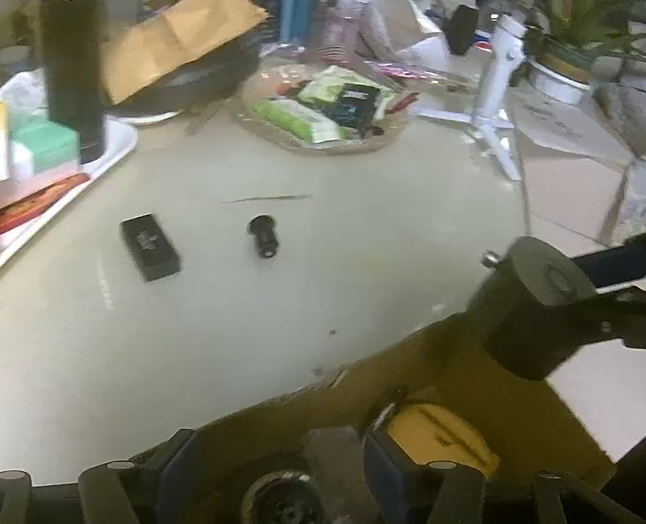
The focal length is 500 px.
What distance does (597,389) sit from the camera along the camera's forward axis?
112.1 centimetres

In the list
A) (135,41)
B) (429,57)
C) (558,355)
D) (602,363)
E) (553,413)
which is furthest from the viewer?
(602,363)

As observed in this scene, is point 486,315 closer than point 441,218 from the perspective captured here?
Yes

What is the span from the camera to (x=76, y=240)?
0.402m

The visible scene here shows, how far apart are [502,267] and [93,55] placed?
43.1 centimetres

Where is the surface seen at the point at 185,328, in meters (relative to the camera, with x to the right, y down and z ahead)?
(-0.099, 0.047, 0.349)

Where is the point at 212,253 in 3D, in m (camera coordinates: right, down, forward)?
(-0.093, -0.008, 0.415)

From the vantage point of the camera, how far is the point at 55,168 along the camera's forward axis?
0.423 m

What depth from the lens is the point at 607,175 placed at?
1276mm

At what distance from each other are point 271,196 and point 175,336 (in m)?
0.199

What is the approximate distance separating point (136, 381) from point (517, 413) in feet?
0.807

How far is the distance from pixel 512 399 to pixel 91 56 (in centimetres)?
47.4

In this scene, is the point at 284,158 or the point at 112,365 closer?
the point at 112,365

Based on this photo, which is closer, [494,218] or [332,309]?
[332,309]

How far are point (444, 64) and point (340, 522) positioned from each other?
758 millimetres

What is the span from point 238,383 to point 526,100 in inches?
57.82

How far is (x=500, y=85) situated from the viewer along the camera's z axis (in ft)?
2.098

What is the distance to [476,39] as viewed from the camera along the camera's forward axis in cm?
120.3

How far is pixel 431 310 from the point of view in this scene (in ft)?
1.343

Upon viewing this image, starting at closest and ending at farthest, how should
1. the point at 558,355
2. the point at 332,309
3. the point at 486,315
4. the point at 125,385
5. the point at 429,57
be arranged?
the point at 558,355 → the point at 486,315 → the point at 125,385 → the point at 332,309 → the point at 429,57

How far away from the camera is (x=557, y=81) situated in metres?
1.517

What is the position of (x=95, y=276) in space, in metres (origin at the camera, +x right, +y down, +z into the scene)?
(-0.182, 0.008, 0.373)

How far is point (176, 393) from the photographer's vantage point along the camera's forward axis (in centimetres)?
30.7
